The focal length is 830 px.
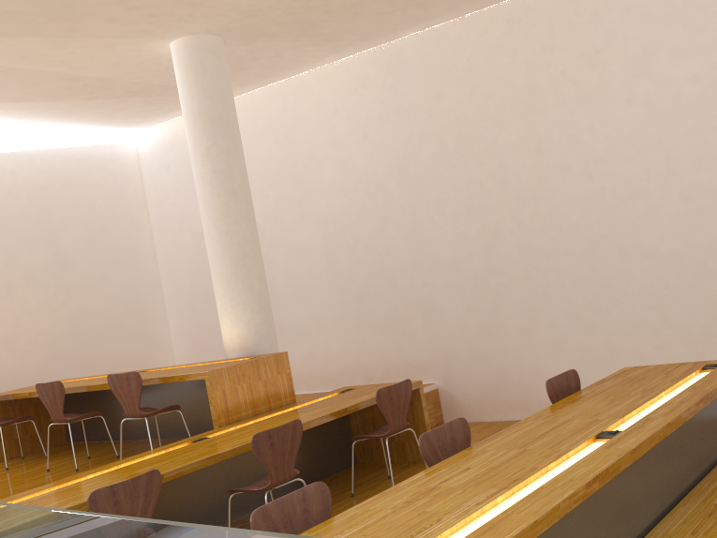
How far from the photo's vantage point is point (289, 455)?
15.1 ft

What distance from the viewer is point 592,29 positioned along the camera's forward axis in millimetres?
6277

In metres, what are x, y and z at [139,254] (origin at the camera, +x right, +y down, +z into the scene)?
(-2.53, -0.17, 9.71)

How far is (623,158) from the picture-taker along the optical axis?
20.4 ft

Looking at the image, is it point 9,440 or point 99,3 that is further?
point 9,440

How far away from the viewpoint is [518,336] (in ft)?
22.8

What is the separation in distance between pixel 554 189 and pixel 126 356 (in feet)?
17.2

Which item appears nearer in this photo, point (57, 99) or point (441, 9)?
point (441, 9)

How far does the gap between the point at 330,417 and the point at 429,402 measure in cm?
227

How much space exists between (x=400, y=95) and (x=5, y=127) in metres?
4.19

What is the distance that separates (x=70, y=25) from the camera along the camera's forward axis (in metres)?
6.08

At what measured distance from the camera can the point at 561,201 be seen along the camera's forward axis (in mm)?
6575

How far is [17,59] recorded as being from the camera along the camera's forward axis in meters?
6.64

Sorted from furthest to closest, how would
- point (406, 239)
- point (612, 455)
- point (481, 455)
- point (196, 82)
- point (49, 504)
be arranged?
point (406, 239), point (196, 82), point (49, 504), point (481, 455), point (612, 455)

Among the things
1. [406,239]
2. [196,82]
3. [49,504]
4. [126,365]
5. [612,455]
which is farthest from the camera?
[126,365]

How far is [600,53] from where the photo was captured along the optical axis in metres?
6.26

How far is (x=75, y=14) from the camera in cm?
590

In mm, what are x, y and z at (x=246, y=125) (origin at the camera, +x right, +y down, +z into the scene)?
(-1160, -1500, 8726)

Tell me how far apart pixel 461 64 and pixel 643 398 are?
397 cm

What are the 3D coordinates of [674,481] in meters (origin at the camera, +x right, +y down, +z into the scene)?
(1.27, 0.85, 3.29)

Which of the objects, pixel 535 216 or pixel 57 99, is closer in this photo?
pixel 535 216

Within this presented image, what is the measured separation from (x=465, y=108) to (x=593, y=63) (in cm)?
118

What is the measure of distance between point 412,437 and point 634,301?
1.98 meters
